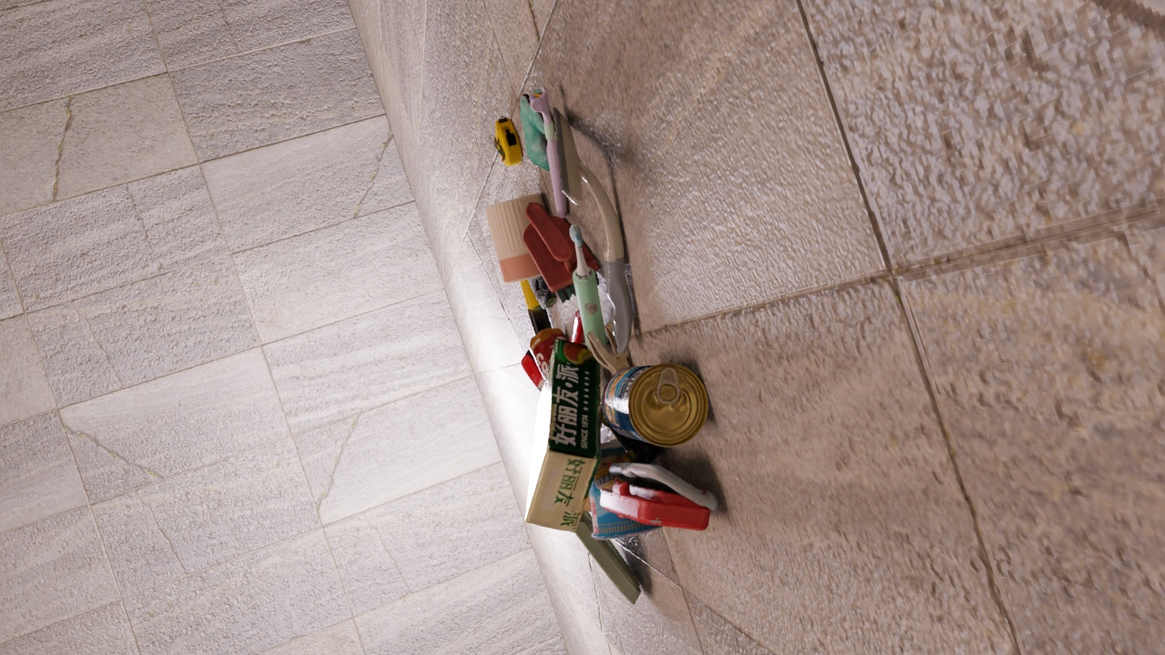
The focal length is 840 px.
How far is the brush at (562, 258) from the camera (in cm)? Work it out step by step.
Edges: (530, 202), (566, 298)
True size across the line of sight ≈ 12.3 cm
Size in the image = √((566 − 530)² + (298 − 202)²) = 103 px
Distance from the camera = focal length × true size ÷ size in the image = 840 × 12.3 ÷ 103 = 100.3 cm
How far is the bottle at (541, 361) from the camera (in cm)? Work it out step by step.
Edges: (521, 365), (582, 335)
True size across the line of sight ≈ 10.0 cm
Size in the image = √((582 − 521)² + (365 − 335)²) = 68 px
Distance from the camera = focal length × true size ÷ size in the image = 840 × 10.0 ÷ 68 = 123.5 cm
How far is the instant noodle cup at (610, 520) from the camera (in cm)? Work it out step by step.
Edges: (602, 443), (634, 535)
True size across the line of sight ≈ 12.0 cm
Size in the image = √((634 − 602)² + (535 − 443)²) = 97 px
Distance from the camera = focal length × true size ÷ size in the image = 840 × 12.0 ÷ 97 = 103.9 cm
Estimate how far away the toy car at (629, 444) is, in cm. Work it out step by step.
Edges: (601, 413), (662, 454)
True size across the line of sight ≈ 8.4 cm
Size in the image = √((662 − 601)² + (454 − 413)²) = 73 px
Distance from the camera = focal length × true size ÷ size in the image = 840 × 8.4 ÷ 73 = 96.7 cm
